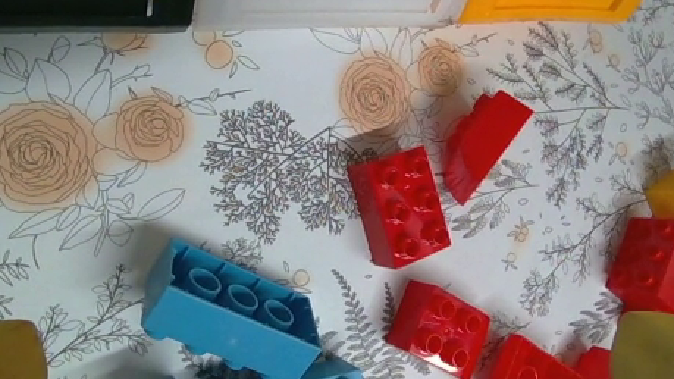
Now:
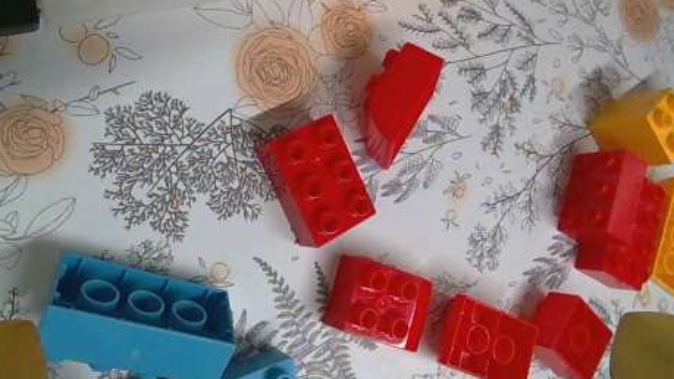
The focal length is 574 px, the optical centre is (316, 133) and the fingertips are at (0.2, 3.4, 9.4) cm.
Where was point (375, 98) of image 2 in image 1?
[464, 136]
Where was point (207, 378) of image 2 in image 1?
[288, 376]
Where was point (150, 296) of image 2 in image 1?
[245, 290]
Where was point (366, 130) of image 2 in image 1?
[448, 165]
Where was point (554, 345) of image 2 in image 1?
out of view
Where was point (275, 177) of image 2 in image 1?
[361, 197]
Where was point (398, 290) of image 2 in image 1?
[463, 321]
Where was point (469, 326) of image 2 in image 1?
[520, 366]
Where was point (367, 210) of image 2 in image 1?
[444, 241]
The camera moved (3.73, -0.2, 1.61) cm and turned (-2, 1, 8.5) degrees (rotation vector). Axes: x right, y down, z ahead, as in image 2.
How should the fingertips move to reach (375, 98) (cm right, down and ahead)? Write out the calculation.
In image 1: (464, 136)
Lens distortion: small
Corrected for the turn = (464, 136) rotated by (2, -1, -8.5) degrees = (451, 95)
Shift in x = 451 - 375 = 76 px
Pixels from centre = 451 - 316 = 135 px
Depth = (focal length * move right - pixels from centre * move ahead) / shift = (574 * 3.73 - 135 * 1.61) / 76 = (2141.02 - 217.35) / 76 = 1923.67 / 76 = 25.3 cm
Right of the camera = (x - centre x) * depth / focal length = (375 - 316) * 25.3 / 574 = 2.6 cm
Down from the camera = (y - centre y) * depth / focal length = (98 - 133) * 25.3 / 574 = -1.5 cm
From the fingertips = (right, down, depth) - fingertips = (2.6, -1.5, 25.3) - (0.2, 3.4, 9.4) = (2.4, -4.9, 15.9) cm
Between the fingers? no
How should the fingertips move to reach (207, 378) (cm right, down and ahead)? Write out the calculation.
In image 1: (288, 376)
Lens distortion: small
Corrected for the turn = (288, 376) rotated by (2, -1, -8.5) degrees = (313, 355)
Shift in x = 313 - 207 = 106 px
Pixels from centre = 313 - 316 = -3 px
Depth = (focal length * move right - pixels from centre * move ahead) / shift = (574 * 3.73 - (-3) * 1.61) / 106 = (2141.02 - (-4.83)) / 106 = 2145.85 / 106 = 20.2 cm
Right of the camera = (x - centre x) * depth / focal length = (207 - 316) * 20.2 / 574 = -3.8 cm
Down from the camera = (y - centre y) * depth / focal length = (378 - 133) * 20.2 / 574 = 8.6 cm
From the fingertips = (right, down, depth) - fingertips = (-3.8, 8.6, 20.2) - (0.2, 3.4, 9.4) = (-4.0, 5.2, 10.8) cm
Between the fingers? no
